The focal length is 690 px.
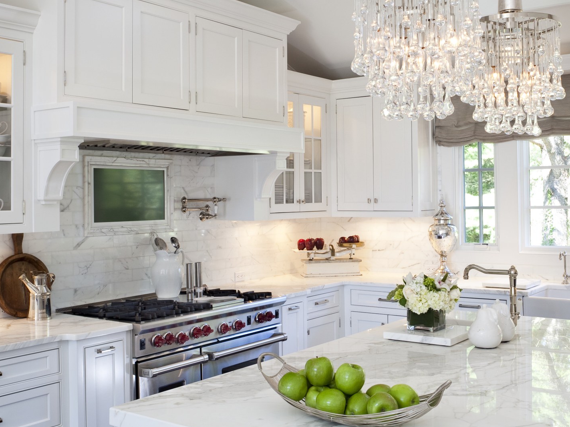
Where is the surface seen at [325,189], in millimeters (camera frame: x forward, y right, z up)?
(5479, 318, 186)

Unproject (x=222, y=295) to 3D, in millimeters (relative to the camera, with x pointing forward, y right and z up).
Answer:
(4328, -391, -518)

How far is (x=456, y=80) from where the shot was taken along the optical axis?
83.3 inches

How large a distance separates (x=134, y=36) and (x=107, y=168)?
0.86 meters

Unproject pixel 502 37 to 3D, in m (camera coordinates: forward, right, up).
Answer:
(2.62, 0.82, 0.66)

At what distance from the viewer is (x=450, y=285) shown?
2964 millimetres

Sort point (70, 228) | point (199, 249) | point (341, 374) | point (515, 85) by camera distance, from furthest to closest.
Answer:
point (199, 249), point (70, 228), point (515, 85), point (341, 374)

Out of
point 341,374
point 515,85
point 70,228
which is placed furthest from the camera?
point 70,228

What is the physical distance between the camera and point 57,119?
329cm

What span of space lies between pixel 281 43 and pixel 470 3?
2.60 metres

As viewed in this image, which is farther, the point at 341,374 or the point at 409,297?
the point at 409,297

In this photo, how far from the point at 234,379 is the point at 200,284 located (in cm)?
211

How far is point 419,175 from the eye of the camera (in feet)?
17.0

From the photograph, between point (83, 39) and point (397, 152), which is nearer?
point (83, 39)

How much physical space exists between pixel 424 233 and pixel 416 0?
3.65 metres

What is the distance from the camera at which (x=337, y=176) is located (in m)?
5.50

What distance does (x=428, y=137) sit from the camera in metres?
5.37

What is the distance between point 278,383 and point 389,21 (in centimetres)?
112

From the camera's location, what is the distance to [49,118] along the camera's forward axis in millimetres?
3319

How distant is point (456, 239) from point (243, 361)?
2.17 meters

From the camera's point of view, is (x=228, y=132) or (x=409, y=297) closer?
(x=409, y=297)

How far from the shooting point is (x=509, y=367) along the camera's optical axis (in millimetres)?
2346

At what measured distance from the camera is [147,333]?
349cm
